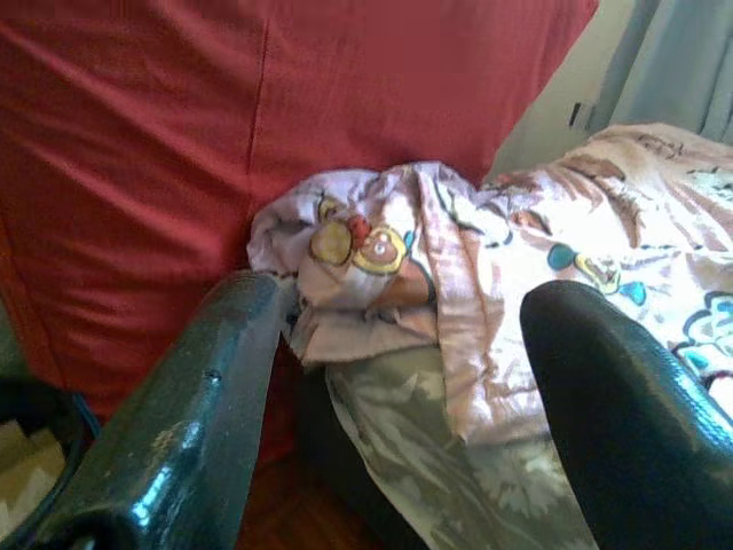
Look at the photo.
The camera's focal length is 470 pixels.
Query: what depth is the point at <321, 324> at
(Unit: cm)
Result: 59.7
Query: How much distance lies between the point at <300, 170> and the point at <42, 189>, point to point, in cm?
Result: 34.1
Query: I need to know if the point at <628, 279> is closer than 40 cm to the camera. (yes/no)
Result: No.
Query: how far is it the point at <479, 371> to the point at <604, 305>
(Unit: cm)
Result: 46.4
Query: Which has the larger distance to the camera, the point at <479, 371> or the point at <54, 431>?
Result: point at <54, 431>
Query: The point at <604, 305> is how far from the camera, in cm?
Result: 8.5
Query: From where the camera sits, does the point at <42, 189> lie nearer than the point at <300, 170>? (yes/no)
Result: Yes.
